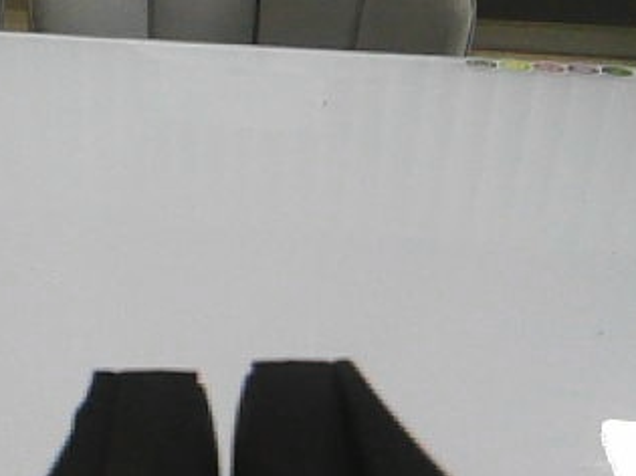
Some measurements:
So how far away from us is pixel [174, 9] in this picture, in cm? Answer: 112.2 cm.
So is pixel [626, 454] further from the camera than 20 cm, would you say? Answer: yes
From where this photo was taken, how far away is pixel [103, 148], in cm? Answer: Pixel [103, 148] sits about 64.7 cm away.
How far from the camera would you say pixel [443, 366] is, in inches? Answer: About 18.3 in.
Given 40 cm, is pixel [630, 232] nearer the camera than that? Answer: no
